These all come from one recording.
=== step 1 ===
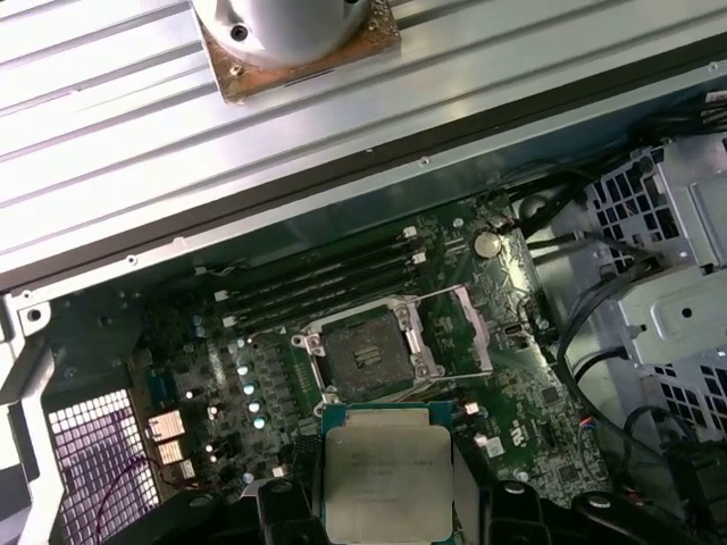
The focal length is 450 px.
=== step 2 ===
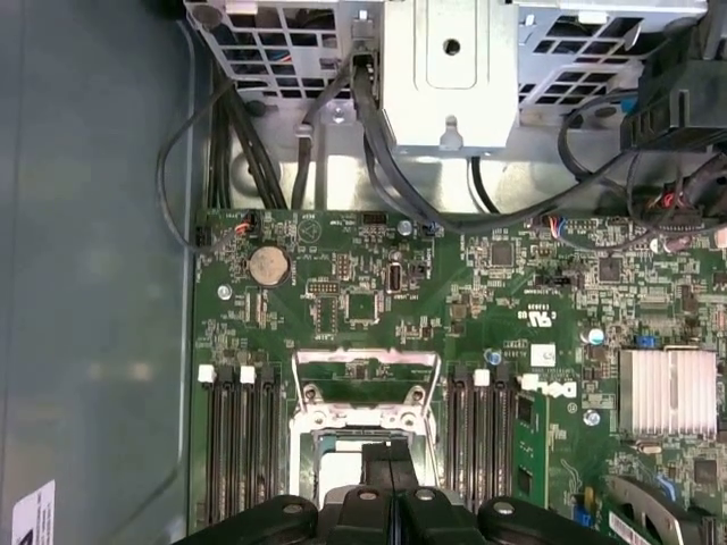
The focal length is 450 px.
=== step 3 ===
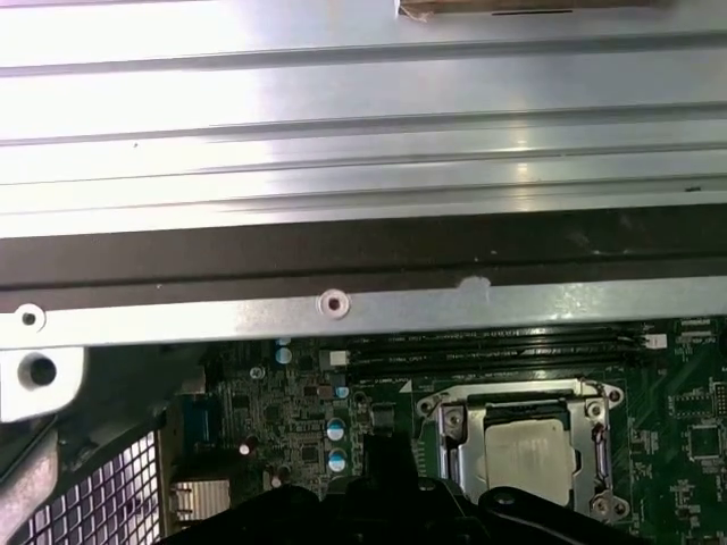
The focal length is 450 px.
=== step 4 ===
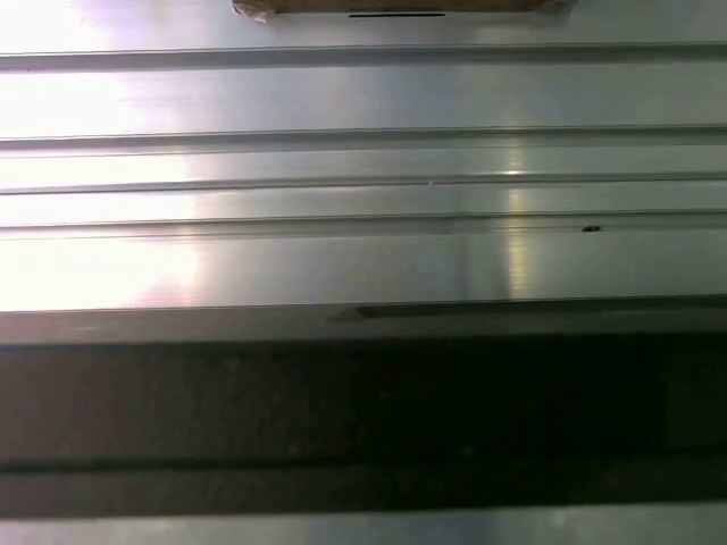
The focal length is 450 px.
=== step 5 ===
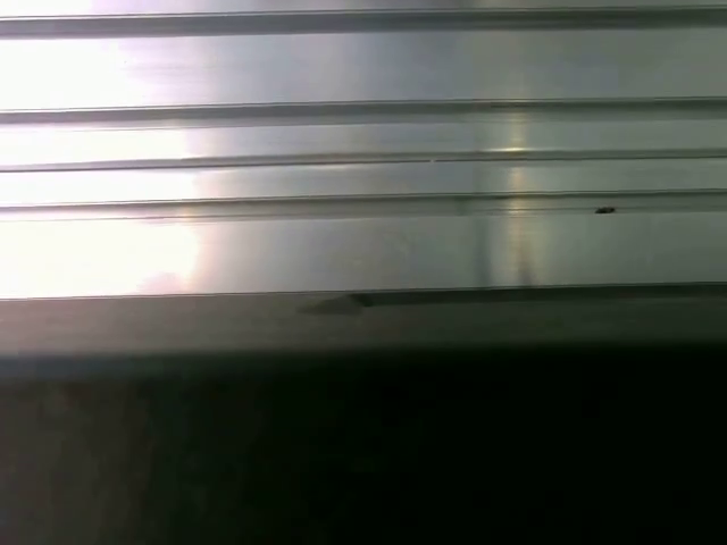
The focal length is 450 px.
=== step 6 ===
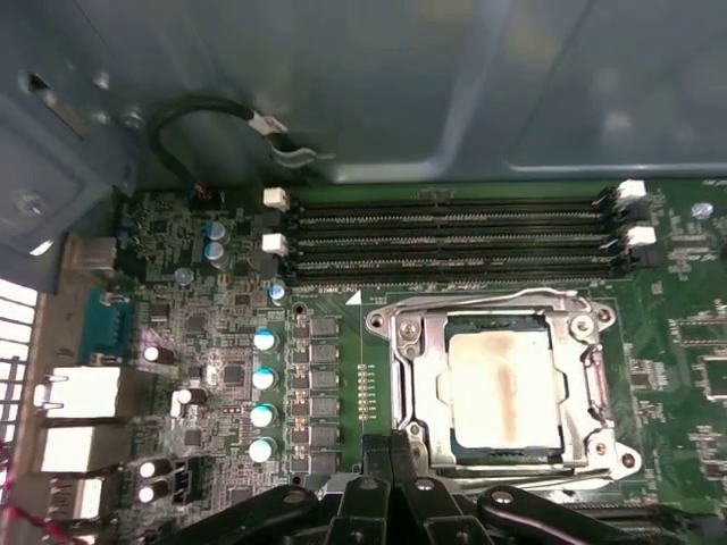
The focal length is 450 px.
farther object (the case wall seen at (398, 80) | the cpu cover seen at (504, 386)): The cpu cover
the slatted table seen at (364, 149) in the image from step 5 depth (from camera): 19.7 centimeters
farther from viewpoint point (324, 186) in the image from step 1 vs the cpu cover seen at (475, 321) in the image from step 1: The cpu cover seen at (475, 321) in the image from step 1
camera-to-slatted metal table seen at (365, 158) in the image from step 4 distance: 21.2 centimeters
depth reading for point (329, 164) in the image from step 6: 19.5 centimeters
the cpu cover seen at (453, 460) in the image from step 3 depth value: 21.5 centimeters
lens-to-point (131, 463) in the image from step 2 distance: 17.9 centimeters
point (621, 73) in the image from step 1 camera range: 19.9 centimeters
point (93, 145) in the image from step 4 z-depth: 20.9 centimeters
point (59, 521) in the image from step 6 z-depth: 15.3 centimeters
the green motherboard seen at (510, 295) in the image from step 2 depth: 23.8 centimeters
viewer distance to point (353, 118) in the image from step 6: 16.5 centimeters
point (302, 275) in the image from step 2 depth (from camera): 23.8 centimeters
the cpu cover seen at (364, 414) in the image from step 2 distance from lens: 22.8 centimeters
